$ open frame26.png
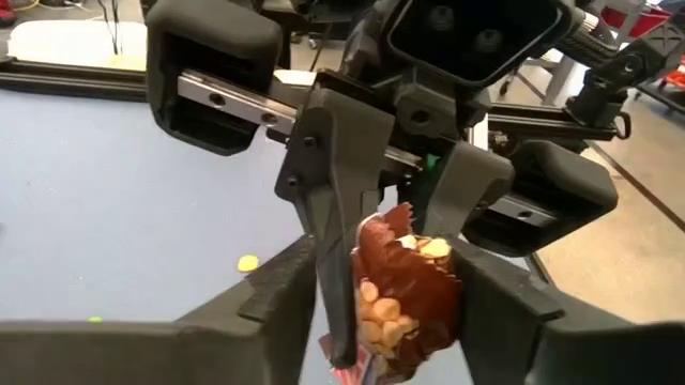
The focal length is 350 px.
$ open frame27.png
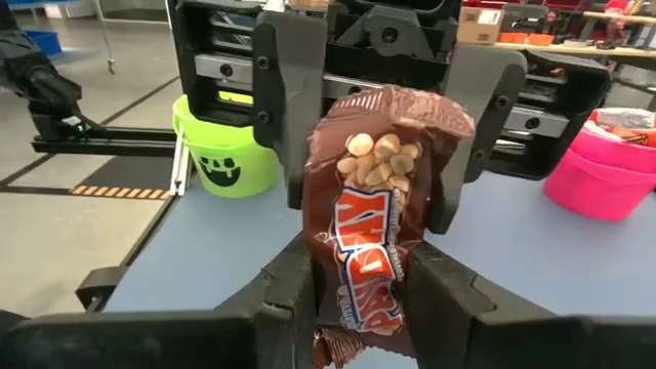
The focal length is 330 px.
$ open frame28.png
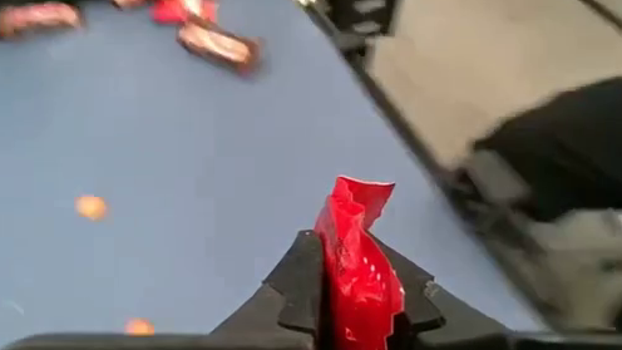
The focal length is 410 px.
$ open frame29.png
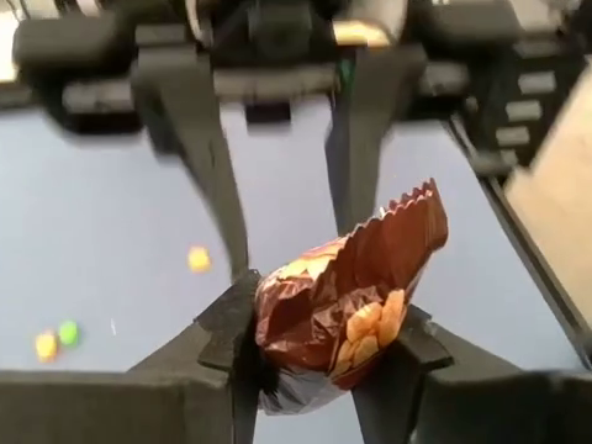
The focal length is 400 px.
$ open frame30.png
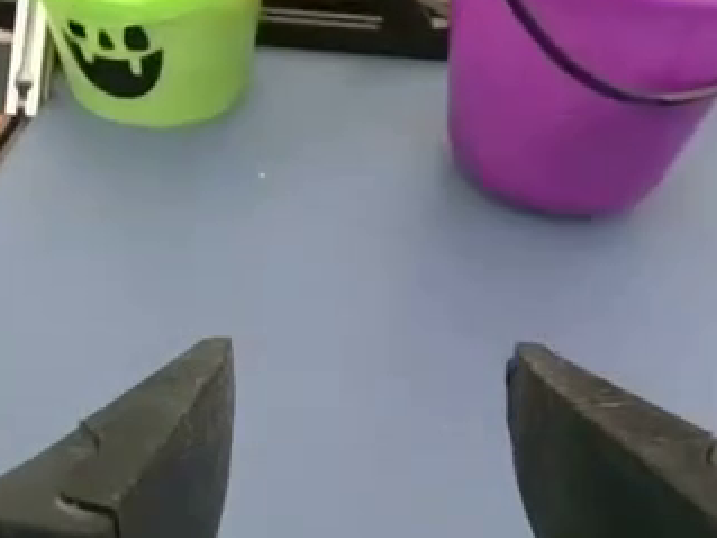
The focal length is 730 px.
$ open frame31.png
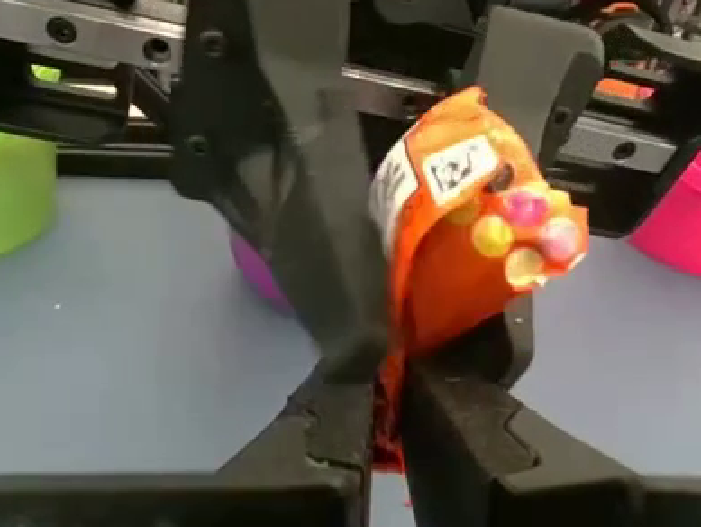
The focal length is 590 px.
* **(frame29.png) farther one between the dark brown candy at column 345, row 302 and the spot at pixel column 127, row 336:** spot at pixel column 127, row 336
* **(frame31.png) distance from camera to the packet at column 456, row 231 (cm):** 8
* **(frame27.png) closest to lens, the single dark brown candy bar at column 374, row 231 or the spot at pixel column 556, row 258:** single dark brown candy bar at column 374, row 231
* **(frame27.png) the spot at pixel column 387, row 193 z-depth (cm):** 8
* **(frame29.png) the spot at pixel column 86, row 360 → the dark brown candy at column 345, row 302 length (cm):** 28
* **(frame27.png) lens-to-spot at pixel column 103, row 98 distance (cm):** 305
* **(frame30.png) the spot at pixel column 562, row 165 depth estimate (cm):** 35
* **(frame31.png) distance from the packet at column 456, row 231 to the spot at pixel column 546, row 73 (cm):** 6
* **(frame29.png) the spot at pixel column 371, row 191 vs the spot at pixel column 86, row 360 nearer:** spot at pixel column 371, row 191
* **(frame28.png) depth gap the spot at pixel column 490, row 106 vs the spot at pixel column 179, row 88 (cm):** 113
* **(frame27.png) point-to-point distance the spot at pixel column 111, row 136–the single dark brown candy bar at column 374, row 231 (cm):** 63
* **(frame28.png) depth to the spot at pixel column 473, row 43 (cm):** 174
